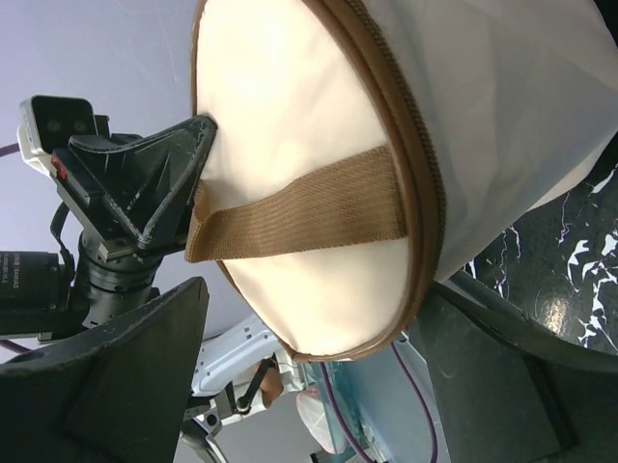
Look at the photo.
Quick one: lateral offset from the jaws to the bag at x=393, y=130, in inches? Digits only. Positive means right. +0.9
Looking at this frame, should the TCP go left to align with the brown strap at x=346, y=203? no
